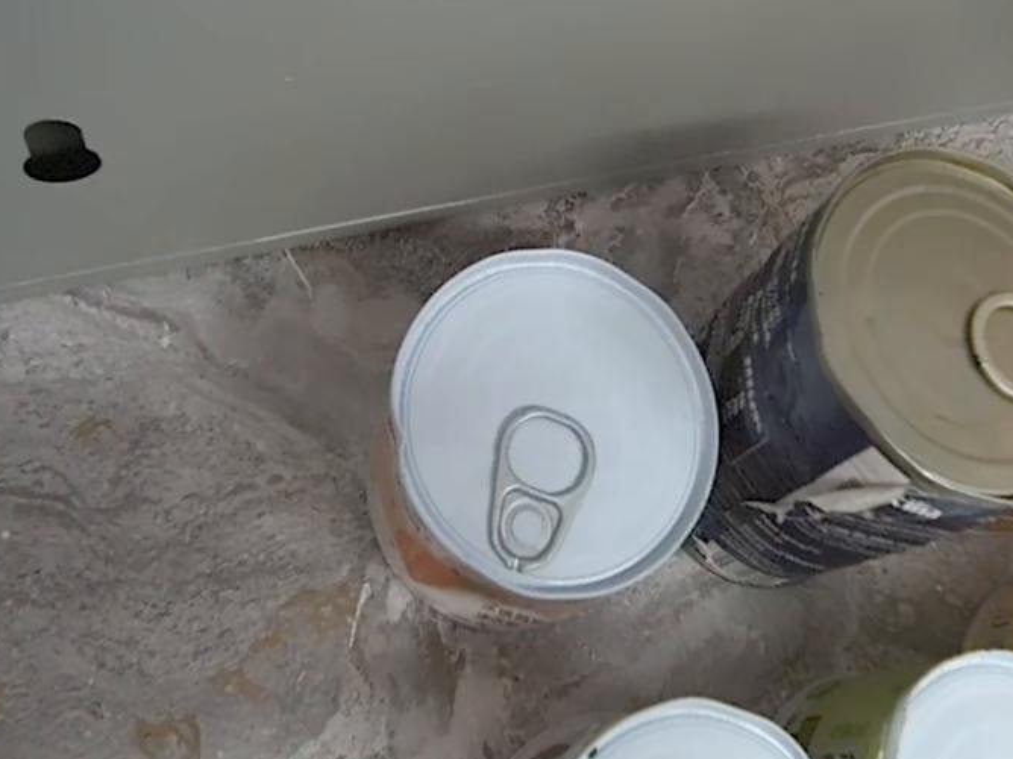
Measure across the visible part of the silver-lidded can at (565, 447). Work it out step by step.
Real span ≈ 7.3 cm
Edge pixels: (389, 410), (711, 478)
Span in the image = sqrt((711 - 389)^2 + (478 - 410)^2) = 329 px
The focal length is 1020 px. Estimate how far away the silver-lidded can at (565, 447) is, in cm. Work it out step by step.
Distance from the camera = focal length * real span / span in the image = 1020 * 7.3 / 329 = 22.6 cm
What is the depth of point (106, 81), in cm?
19.5
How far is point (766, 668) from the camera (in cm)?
28.3
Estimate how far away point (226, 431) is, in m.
0.266
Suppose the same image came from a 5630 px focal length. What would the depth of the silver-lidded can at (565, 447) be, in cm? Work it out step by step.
Distance from the camera = focal length * real span / span in the image = 5630 * 7.3 / 329 = 124.9 cm
